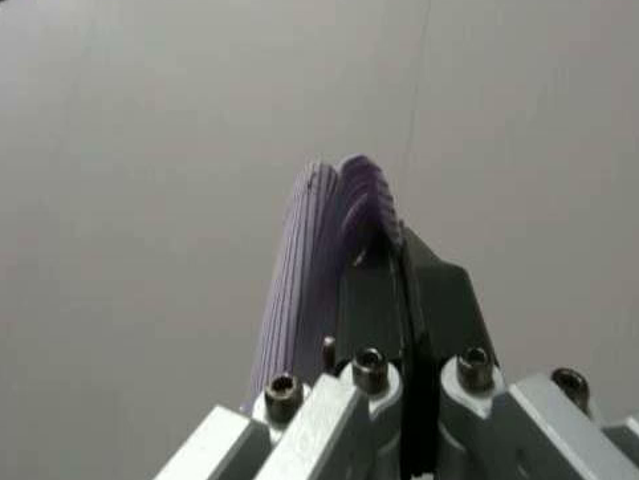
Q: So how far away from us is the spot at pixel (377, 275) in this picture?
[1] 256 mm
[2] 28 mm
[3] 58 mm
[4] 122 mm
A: 4
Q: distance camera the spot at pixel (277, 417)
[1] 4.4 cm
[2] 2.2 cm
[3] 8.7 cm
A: 3
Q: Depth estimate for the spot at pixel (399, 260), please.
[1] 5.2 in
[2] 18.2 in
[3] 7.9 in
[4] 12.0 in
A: 1
